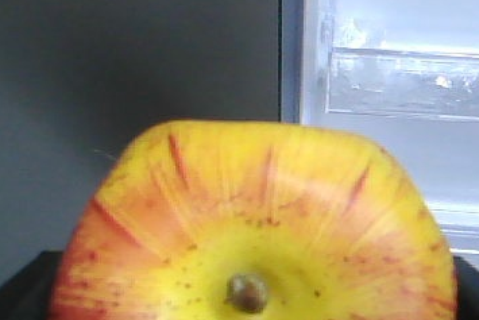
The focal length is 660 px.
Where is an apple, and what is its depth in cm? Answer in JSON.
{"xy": [254, 301], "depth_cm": 9.8}
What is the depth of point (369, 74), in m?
0.559
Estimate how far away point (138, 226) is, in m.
0.101
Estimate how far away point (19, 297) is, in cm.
9.7
